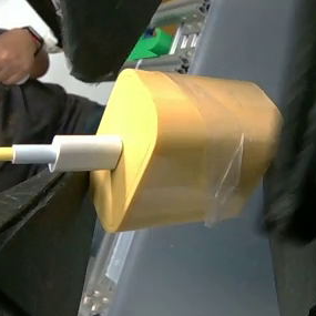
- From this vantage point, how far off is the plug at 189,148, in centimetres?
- 10.5 cm
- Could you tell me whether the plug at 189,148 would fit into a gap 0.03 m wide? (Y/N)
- N
